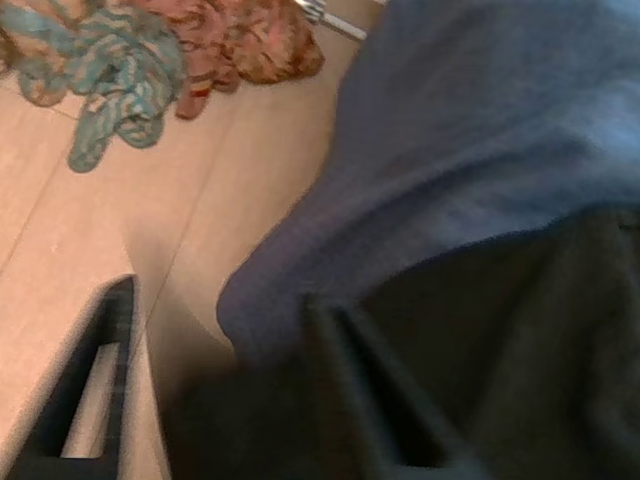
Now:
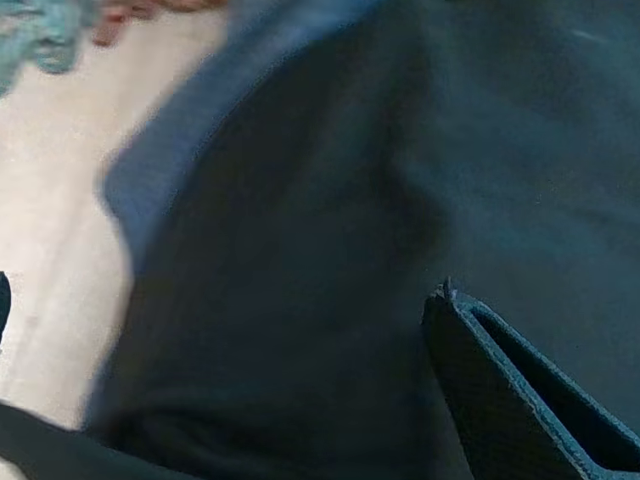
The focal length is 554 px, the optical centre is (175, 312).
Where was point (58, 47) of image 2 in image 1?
[145, 122]
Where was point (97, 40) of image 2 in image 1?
[180, 114]
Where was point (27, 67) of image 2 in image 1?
[115, 142]
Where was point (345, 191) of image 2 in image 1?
[530, 423]
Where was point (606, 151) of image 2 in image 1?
out of view
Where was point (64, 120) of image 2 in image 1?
[149, 192]
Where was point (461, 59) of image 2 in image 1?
out of view
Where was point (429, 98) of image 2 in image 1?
[623, 340]
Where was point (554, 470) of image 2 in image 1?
on the gripper
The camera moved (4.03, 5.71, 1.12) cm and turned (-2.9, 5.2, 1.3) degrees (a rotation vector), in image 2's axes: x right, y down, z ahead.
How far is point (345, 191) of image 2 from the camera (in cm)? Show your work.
In image 1: (530, 423)
Lens distortion: small
With the camera's turn undone = (530, 423) rotated by (2.9, -5.2, -1.3) degrees = (462, 382)
Shift in y = 382 - 191 = 191 px
Pixels from centre = 382 - 312 = 70 px
Depth = (focal length · move down - pixels from centre · move ahead) / shift = (554 · 5.71 - 70 · 1.12) / 191 = (3163.34 - 78.4) / 191 = 3084.94 / 191 = 16.2 cm
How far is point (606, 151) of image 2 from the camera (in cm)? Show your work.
In image 1: out of view, so can't triangulate
Depth by eye ≈ 15.1 cm
